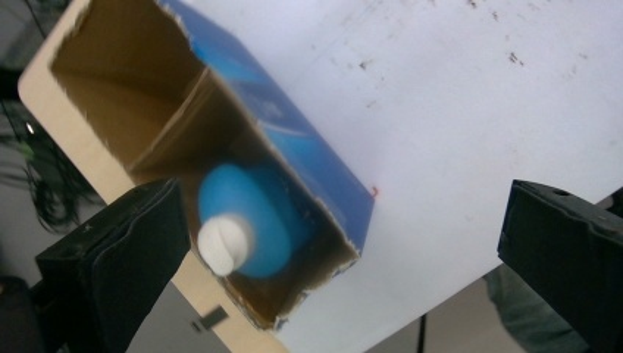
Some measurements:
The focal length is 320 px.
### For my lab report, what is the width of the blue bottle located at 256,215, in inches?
The blue bottle located at 256,215: about 3.3 in.

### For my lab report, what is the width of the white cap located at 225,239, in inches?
The white cap located at 225,239: about 1.2 in.

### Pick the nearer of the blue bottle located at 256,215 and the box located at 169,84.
The blue bottle is the nearer one.

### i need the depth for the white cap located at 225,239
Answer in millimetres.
The depth is 177 mm.

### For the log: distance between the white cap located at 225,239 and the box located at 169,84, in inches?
That's roughly 9.4 in.

